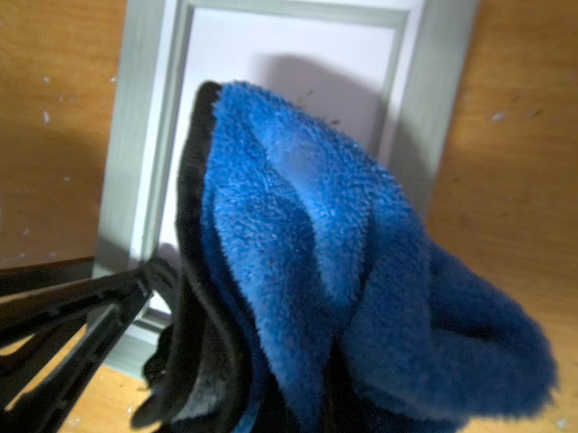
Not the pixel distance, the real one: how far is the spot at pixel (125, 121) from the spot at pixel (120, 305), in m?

0.083 meters.

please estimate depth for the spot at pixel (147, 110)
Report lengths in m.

0.121 meters.

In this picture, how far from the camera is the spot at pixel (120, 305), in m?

0.112 meters.

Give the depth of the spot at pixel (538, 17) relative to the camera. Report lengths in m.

0.093 meters.

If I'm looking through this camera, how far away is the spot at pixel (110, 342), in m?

0.110 meters.

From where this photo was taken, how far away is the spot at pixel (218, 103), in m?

0.074 meters.

